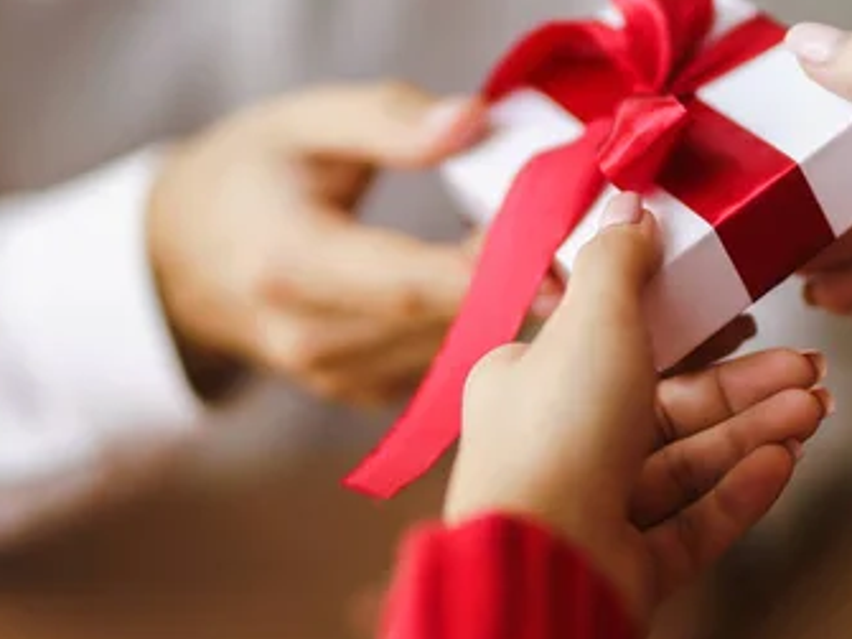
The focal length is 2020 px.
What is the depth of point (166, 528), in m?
0.684
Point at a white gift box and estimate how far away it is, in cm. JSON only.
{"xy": [693, 243], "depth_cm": 42.3}
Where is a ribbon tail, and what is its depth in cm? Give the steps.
Pixel: (489, 306)
Opposite edges: (377, 497), (596, 126)
Apparent size = √((596 − 377)² + (497 − 126)²) = 431 px
Actual size ≈ 9.5 cm
Distance = focal length × actual size ÷ apparent size = 2020 × 9.5 ÷ 431 = 44.5 cm
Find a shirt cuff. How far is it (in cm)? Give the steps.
Pixel: (95, 306)
Opposite edges: (67, 184), (123, 436)
Apparent size = √((123 − 67)² + (436 − 184)²) = 258 px
Actual size ≈ 7.3 cm
Distance = focal length × actual size ÷ apparent size = 2020 × 7.3 ÷ 258 = 57.2 cm
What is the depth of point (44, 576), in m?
0.663
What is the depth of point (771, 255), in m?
0.434
